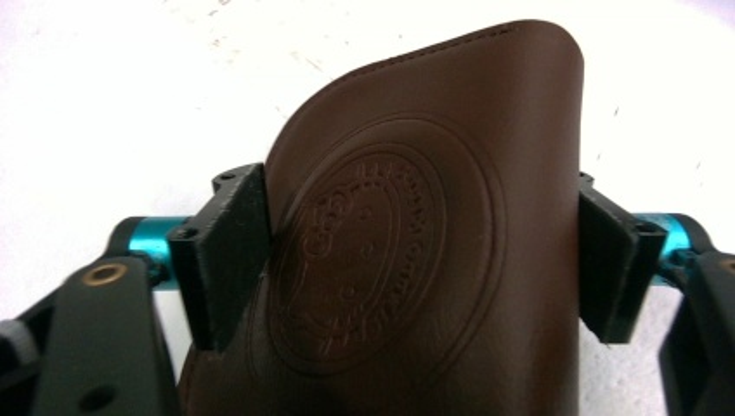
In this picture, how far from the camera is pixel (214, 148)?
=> 5.4 inches.
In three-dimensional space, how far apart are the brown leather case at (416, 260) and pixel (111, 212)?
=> 4.5 inches.
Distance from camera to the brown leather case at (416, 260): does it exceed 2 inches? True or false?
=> True.
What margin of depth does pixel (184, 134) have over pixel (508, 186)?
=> 2.9 inches.
